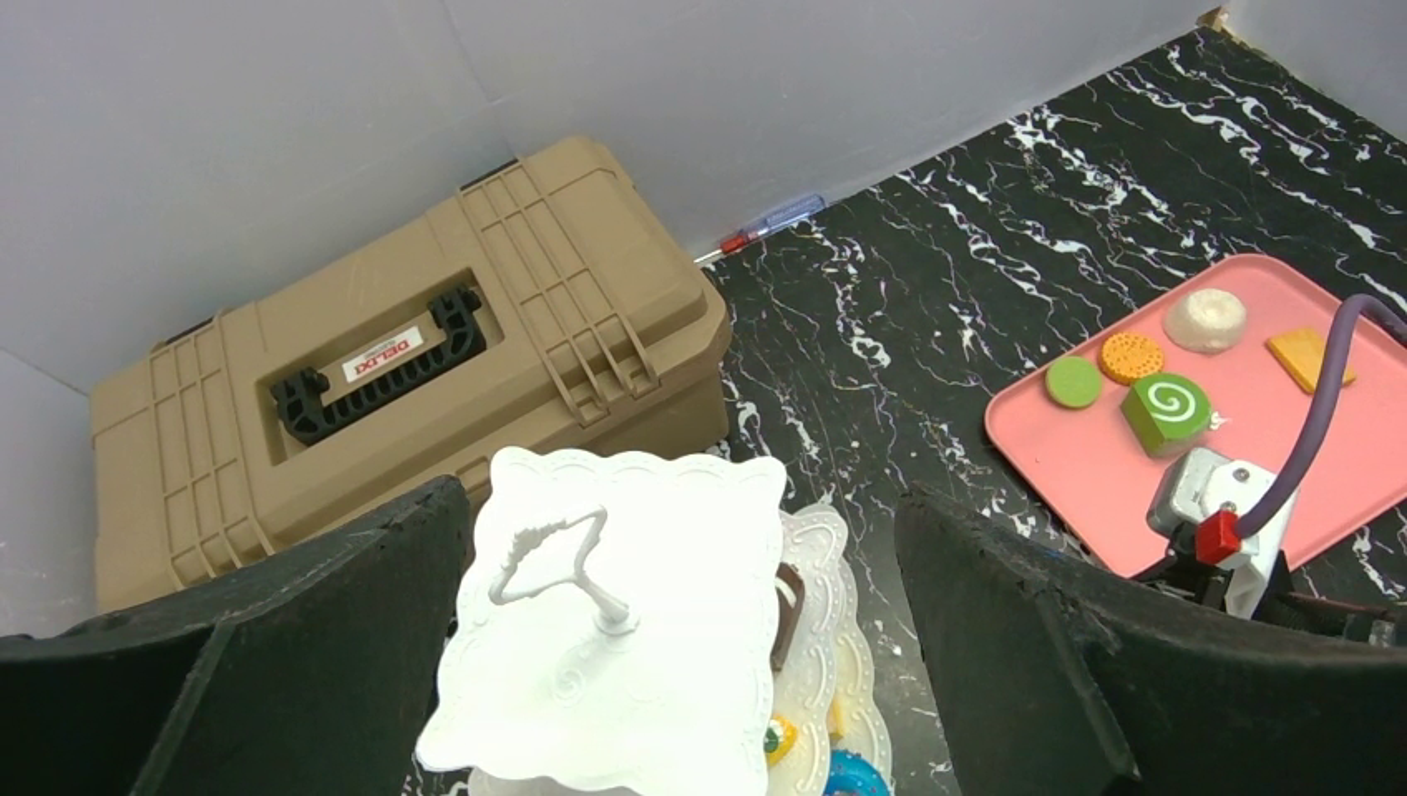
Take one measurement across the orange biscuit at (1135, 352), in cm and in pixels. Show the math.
Actual size ≈ 5.2 cm
Endpoints: (1100, 368), (1156, 344)
Size in pixels = sqrt((1156 - 1100)^2 + (368 - 344)^2) = 61 px
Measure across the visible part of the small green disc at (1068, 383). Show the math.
Actual size ≈ 4.4 cm
Endpoints: (1046, 383), (1100, 383)
Size in pixels = 1100 - 1046 = 54 px
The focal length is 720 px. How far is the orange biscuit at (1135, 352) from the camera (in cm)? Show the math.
Depth = focal length * actual size / size in pixels = 720 * 5.2 / 61 = 61.4 cm
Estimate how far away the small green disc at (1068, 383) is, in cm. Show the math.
Depth = focal length * actual size / size in pixels = 720 * 4.4 / 54 = 58.7 cm
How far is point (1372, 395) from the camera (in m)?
0.551
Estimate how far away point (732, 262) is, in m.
0.748
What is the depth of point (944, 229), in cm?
71.6
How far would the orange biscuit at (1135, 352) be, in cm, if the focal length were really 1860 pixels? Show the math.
Depth = focal length * actual size / size in pixels = 1860 * 5.2 / 61 = 158.6 cm
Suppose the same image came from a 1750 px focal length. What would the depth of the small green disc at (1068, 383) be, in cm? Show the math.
Depth = focal length * actual size / size in pixels = 1750 * 4.4 / 54 = 142.6 cm
